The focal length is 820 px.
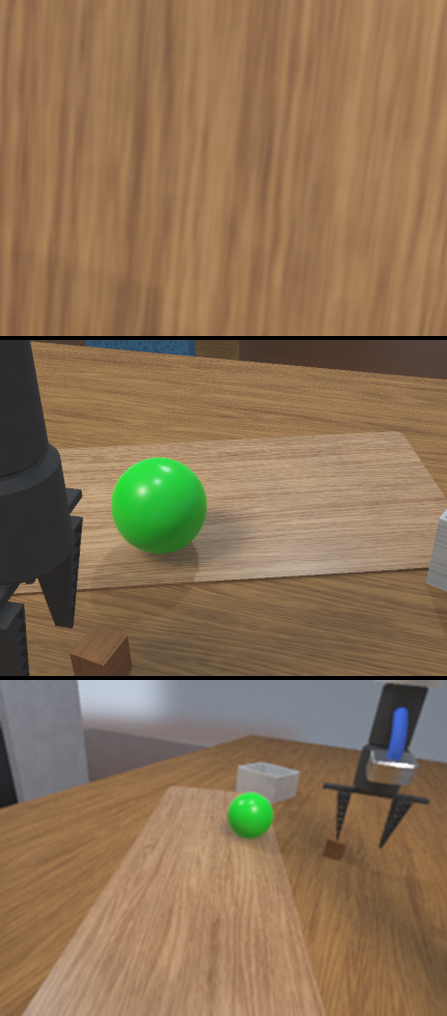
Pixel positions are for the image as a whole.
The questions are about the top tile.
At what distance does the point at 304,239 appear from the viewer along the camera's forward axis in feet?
0.478

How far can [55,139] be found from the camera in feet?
0.470

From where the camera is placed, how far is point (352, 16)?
140 mm

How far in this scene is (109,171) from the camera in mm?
144

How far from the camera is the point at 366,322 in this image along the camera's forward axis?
14.8cm

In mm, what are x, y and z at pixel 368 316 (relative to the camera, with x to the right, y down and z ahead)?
(26, 27, 148)

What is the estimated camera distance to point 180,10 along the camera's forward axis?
5.51 inches

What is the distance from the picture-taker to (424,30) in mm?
140

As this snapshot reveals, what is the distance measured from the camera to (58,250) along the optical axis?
0.146m

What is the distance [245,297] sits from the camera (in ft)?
0.483
